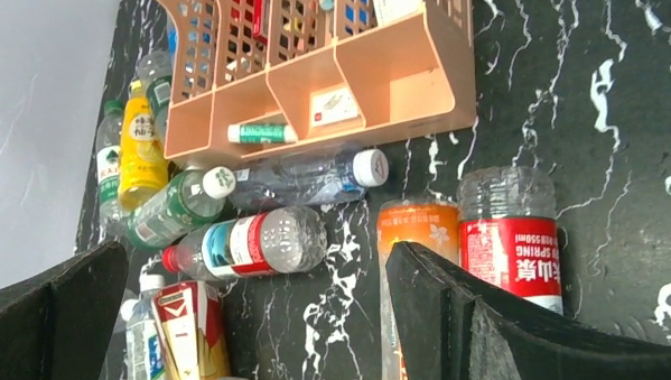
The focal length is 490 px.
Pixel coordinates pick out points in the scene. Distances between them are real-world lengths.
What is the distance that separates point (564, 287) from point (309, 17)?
362 mm

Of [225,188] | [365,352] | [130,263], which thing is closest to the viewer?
[365,352]

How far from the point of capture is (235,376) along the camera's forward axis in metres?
0.530

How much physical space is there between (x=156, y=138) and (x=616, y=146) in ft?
1.792

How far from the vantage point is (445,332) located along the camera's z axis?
10.4cm

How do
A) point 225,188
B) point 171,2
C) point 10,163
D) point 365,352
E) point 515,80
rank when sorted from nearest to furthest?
point 515,80
point 365,352
point 225,188
point 171,2
point 10,163

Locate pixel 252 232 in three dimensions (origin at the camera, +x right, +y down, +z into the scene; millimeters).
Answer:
(-81, 41, 466)

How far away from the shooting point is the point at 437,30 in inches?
14.77

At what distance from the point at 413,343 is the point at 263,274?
14.78 inches

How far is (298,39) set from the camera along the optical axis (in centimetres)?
52.8

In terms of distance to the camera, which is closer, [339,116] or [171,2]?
[339,116]

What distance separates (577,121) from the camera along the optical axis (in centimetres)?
37.2

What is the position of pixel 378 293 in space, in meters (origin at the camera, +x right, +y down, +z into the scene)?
(0.037, 0.093, 0.443)

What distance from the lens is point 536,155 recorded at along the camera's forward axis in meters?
0.385

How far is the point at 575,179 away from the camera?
0.365 m

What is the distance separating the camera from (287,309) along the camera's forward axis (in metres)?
0.503

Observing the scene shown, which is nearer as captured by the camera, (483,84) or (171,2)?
(483,84)

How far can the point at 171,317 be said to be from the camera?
51.2 centimetres

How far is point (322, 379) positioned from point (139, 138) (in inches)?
16.10

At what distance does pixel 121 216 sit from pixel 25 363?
2.024 ft

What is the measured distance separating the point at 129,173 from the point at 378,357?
0.405 metres

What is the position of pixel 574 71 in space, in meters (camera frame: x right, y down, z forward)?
(0.175, -0.088, 0.380)

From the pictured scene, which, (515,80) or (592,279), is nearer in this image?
(592,279)
